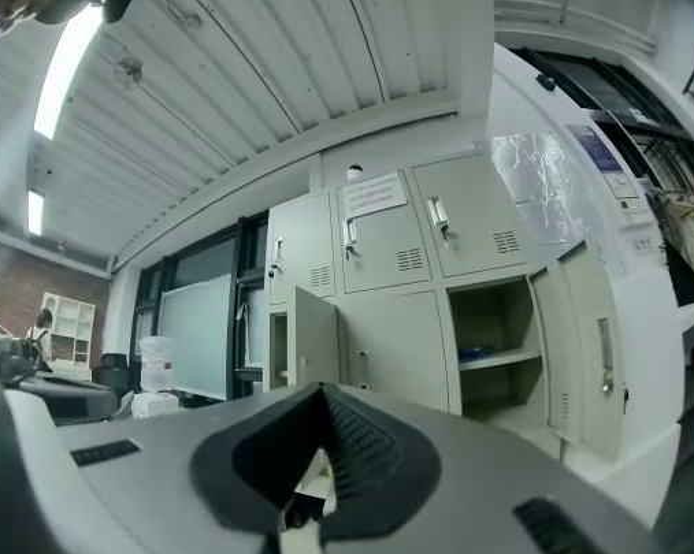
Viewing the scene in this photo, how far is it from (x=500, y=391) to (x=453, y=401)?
0.49m

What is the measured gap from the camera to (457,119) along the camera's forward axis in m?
1.24

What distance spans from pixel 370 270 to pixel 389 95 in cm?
154.7

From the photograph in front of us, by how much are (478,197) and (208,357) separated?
7.740 feet

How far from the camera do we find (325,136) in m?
1.44

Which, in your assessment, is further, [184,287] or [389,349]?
[184,287]

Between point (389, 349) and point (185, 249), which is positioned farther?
point (185, 249)

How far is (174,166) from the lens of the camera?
1.49 metres

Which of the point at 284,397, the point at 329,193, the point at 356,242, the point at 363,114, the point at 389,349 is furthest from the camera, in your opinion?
the point at 363,114

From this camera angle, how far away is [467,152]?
652 millimetres

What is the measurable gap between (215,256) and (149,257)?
1.63 meters

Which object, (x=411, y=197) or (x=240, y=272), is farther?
(x=240, y=272)

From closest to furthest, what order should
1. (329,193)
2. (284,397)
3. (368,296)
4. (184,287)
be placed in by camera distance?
1. (284,397)
2. (368,296)
3. (329,193)
4. (184,287)

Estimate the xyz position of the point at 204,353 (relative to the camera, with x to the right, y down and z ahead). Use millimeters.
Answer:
(-1442, 789, 1744)

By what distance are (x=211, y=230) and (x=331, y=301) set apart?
89.70 inches

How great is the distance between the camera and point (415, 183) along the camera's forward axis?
2.233 ft

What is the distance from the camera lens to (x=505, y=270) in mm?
514

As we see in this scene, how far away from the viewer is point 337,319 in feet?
2.03

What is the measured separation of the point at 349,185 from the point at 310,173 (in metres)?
0.92

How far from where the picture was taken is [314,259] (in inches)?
28.21

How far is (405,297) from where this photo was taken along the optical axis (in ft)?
1.91

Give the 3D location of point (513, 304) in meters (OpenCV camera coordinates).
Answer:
(0.625, 0.096, 0.672)

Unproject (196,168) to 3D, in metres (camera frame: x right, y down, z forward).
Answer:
(-1.469, -1.105, 1.616)
